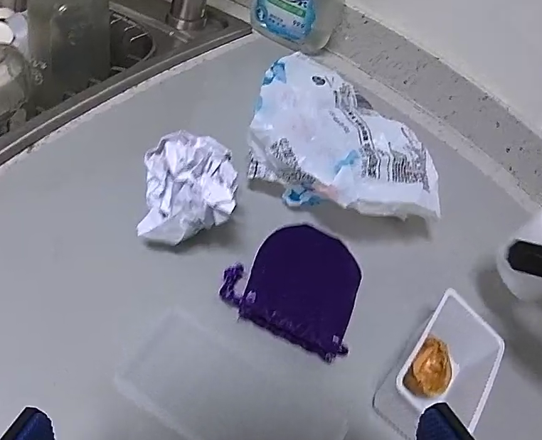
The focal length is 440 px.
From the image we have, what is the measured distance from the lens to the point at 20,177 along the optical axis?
237 mm

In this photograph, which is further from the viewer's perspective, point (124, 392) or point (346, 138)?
point (346, 138)

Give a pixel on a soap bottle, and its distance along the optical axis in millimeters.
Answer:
[300,6], 395 millimeters

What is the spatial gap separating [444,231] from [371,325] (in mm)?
121

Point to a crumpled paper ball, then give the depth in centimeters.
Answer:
[190,188], 21.1 centimeters

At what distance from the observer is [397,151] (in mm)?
279

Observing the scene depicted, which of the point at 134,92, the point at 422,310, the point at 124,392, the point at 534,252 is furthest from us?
the point at 134,92

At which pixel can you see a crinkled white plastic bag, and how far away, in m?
[339, 148], 0.266 m

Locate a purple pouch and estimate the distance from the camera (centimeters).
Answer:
[300,283], 22.9 centimeters

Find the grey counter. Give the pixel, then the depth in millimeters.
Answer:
(19,269), 200 millimeters

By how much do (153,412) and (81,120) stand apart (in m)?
0.206

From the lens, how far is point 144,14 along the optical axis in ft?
1.362

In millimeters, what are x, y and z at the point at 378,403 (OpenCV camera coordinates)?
(57, 92, 207)

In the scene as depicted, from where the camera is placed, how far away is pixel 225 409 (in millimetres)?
188

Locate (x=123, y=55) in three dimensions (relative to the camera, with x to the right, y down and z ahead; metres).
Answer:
(-0.136, -0.162, 0.381)

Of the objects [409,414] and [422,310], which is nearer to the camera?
[409,414]

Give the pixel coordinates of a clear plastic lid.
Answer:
[232,404]

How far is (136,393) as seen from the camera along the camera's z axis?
180mm

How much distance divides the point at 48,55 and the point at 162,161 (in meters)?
0.208

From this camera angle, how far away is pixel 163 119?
12.01 inches

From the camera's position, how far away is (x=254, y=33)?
438 mm

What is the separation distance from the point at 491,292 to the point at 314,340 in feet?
0.556

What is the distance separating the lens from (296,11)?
40.0cm
